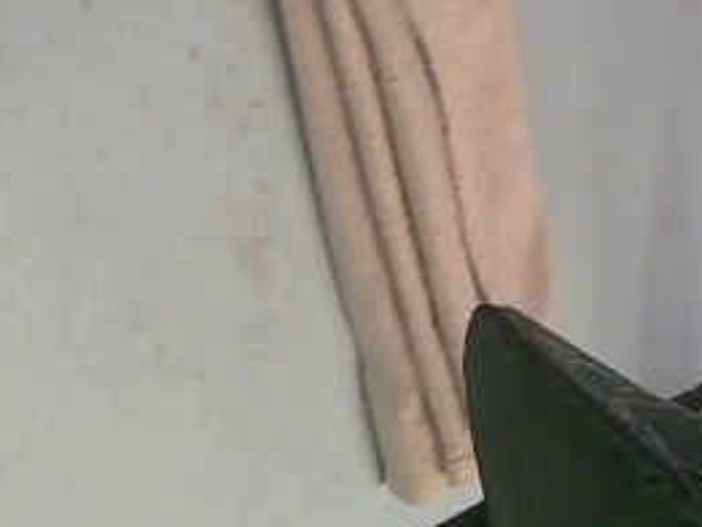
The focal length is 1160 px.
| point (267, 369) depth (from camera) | 32.1cm |
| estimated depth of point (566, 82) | 43.2cm |
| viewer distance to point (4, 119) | 24.0cm |
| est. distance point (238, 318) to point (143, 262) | 3.8cm |
